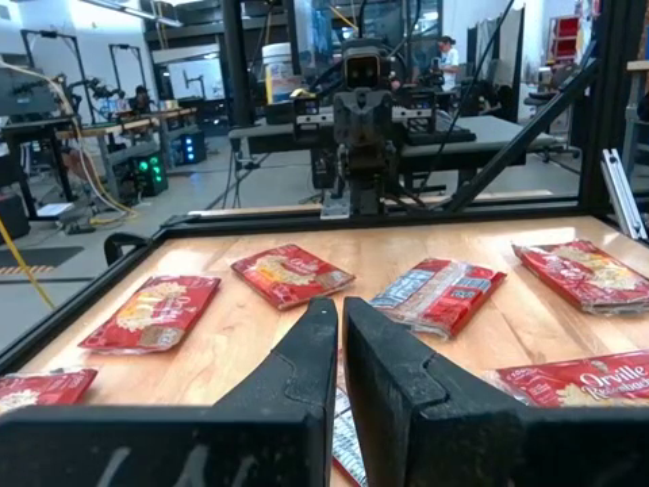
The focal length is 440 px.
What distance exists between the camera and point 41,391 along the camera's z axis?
1.177 feet

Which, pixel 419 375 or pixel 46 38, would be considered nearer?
pixel 419 375

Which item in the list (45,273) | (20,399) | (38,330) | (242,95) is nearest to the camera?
(20,399)

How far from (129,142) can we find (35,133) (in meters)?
1.12

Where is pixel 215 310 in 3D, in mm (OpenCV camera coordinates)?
(-129, 79, 511)

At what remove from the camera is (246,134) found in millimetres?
1097

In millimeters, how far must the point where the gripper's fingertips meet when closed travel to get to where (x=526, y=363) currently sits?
328

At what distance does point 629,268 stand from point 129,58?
5835mm

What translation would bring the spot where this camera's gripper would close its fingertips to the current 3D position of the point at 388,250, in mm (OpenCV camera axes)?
(89, -9, 539)

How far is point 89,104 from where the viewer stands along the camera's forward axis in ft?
13.90

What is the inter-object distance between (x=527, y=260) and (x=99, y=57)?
5.72 metres

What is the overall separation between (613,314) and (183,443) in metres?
0.51

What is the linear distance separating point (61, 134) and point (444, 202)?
4.40 meters

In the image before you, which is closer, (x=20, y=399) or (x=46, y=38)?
(x=20, y=399)

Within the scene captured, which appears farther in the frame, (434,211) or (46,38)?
(46,38)

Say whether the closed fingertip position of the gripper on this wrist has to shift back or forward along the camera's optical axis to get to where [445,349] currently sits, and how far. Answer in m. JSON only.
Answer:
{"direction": "forward", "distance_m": 0.297}

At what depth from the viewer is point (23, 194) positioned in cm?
390.0

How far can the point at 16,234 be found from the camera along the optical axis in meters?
3.67

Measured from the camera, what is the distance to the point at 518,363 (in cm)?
38.0

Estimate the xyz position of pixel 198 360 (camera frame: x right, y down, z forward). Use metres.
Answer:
(-0.123, 0.113, 0.416)

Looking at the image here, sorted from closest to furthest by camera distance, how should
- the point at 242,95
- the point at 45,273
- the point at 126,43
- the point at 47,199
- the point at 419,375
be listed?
the point at 419,375
the point at 242,95
the point at 45,273
the point at 47,199
the point at 126,43

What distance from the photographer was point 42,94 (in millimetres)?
3886

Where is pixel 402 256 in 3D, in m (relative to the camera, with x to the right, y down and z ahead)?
(0.108, 0.018, 0.623)

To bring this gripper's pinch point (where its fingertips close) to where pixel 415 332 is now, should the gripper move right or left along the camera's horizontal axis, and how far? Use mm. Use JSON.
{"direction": "right", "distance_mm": 85}

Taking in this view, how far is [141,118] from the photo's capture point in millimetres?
4876

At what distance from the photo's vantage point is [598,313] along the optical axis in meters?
0.44

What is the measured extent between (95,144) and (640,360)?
5.01 meters
